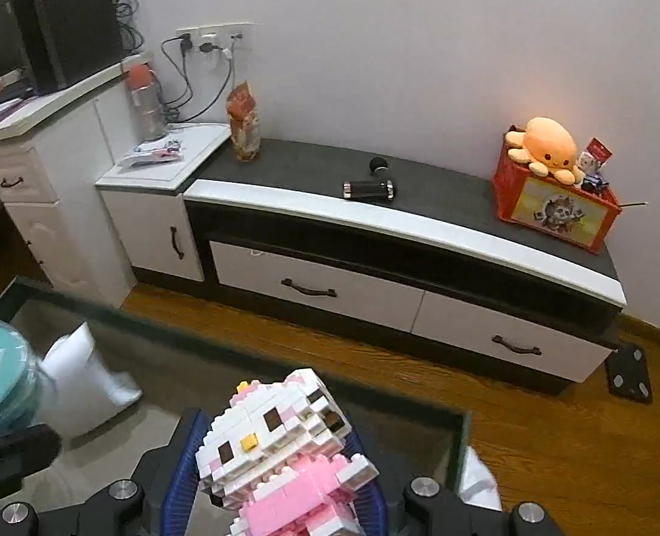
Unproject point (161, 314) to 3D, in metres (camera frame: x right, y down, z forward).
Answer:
(-0.544, 0.141, 1.120)

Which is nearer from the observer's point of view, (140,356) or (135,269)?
(140,356)

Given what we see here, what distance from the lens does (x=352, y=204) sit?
2.885ft

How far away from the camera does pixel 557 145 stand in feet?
2.376

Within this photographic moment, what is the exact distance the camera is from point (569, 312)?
0.819m

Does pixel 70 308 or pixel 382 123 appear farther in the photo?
pixel 382 123

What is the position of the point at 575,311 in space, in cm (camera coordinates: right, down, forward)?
(64.0, 8.1, 81.2)

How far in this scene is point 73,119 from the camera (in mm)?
780

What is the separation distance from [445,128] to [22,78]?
157.3cm

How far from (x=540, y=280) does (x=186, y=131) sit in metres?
1.091

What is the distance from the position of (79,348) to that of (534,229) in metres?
0.991

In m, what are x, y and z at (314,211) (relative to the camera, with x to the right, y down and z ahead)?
(-0.034, -0.129, 0.852)

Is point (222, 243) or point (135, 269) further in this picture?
point (135, 269)

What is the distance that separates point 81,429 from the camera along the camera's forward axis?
0.158m

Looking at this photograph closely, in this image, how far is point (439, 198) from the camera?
3.038 feet

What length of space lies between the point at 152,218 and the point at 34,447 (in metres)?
0.992

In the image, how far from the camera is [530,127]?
0.768 m

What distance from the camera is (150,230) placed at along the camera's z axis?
1008 millimetres

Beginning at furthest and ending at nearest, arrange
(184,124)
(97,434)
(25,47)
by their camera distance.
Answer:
(184,124) > (25,47) > (97,434)

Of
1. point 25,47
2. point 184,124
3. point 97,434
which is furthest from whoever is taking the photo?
point 184,124

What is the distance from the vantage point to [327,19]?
84.8 cm

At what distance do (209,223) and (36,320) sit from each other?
0.790 meters

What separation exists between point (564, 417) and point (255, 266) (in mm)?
1032
